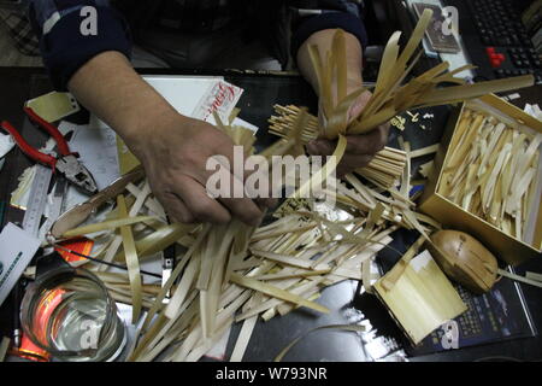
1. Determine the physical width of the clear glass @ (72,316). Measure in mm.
87mm.
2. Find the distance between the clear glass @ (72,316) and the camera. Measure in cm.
45.7cm.
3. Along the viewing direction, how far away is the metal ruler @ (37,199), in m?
0.518m.
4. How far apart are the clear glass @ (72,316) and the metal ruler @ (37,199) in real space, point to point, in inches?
5.9in.
